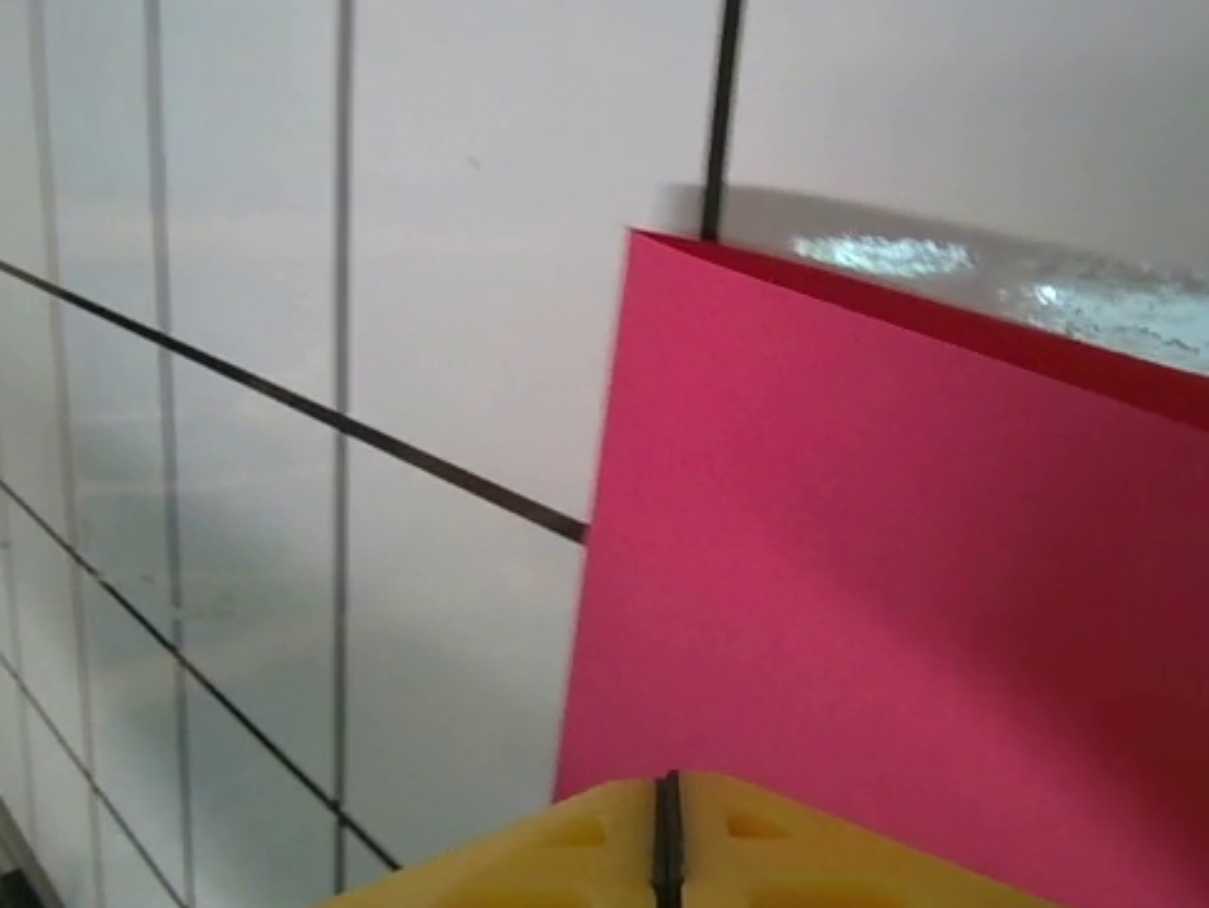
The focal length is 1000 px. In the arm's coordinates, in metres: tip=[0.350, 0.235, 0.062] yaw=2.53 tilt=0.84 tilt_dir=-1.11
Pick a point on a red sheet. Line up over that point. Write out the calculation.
Red sheet: pixel (918, 584)
Spot straight below the gripper: (878, 727)
Offset right in the picture: about 0.005 m
Offset up in the picture: about 0.018 m
Picture right, in the arm's axes = (cos(yaw), sin(yaw)) = (cos(2.53), sin(2.53)) = (-0.819, 0.574)
Picture up, in the arm's axes = (-sin(yaw), cos(yaw)) = (-0.574, -0.819)
Move = offset right * picture right + offset up * picture up = 0.005 * (-0.819, 0.574) + 0.018 * (-0.574, -0.819) = (-0.014, -0.012) m
New position = tip + move = (0.350, 0.235) + (-0.014, -0.012) = (0.336, 0.223) m
Length of the move = sqrt((-0.014)^2 + (-0.012)^2) = 0.018 m
Lined up to begin with (within 0.02 m)? 0.018 < 0.02, so yes
